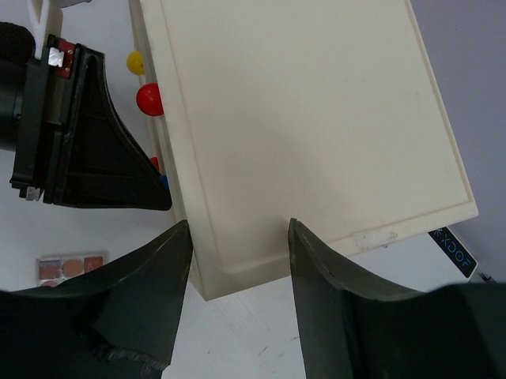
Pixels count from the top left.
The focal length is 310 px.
1. What displacement of the red knob at (149, 99), in camera-frame left/right, up/down and forward/back, would make it coincide with the yellow knob at (136, 61)?
4.0 cm left, 5.8 cm up, 8.5 cm forward.
2. The long pink palette right or left of gripper?
Left.
3. Imagine the robot picked up the red knob at (149, 99) and placed it at the long pink palette. Would it have moved the object closer to the camera or farther from the camera?
Farther.
4. Answer up or down. In the frame, which way is the long pink palette from the red knob at (149, 99)?
Down.
